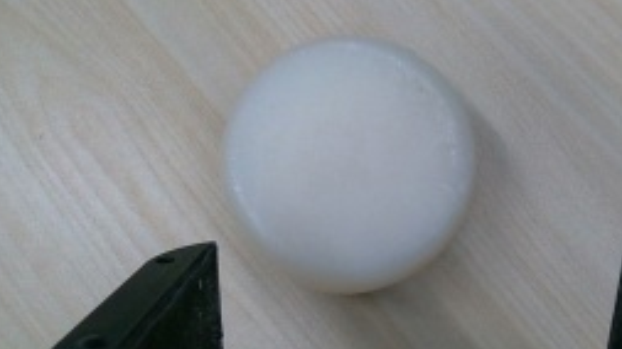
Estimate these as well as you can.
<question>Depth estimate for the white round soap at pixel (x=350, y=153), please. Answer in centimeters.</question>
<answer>It's 13.0 centimeters away.</answer>
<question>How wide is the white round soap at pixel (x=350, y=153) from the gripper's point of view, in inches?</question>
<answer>My estimate is 2.5 inches.</answer>
